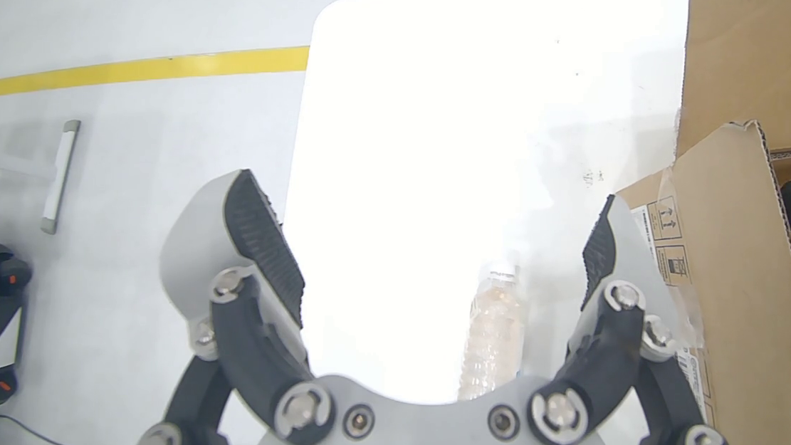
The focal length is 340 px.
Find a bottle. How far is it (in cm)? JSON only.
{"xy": [493, 357], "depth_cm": 39.5}
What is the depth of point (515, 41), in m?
0.47
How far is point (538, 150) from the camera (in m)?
0.44
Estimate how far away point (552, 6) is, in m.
0.47
